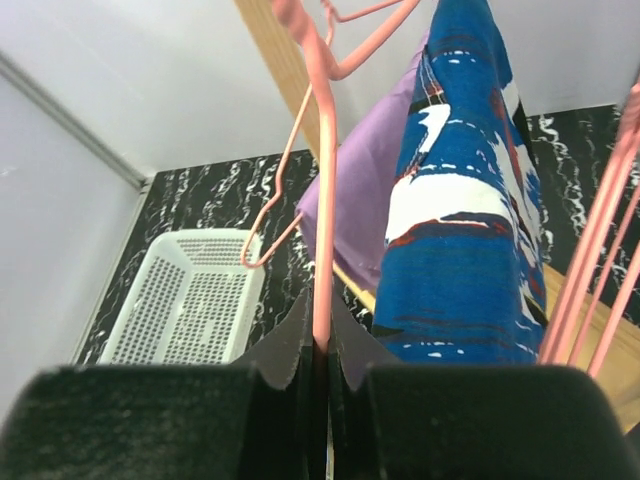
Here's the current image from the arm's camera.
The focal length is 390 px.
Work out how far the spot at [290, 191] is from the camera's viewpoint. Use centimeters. The depth is 89.9 centimeters.
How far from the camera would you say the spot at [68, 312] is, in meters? About 0.937 meters from the camera.
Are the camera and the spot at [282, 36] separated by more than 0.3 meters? Yep
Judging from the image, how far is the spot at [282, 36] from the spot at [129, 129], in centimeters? That's roughly 65.3 centimeters.
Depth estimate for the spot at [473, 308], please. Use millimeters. Its depth is about 169 millimeters.
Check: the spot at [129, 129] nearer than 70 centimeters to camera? Nope
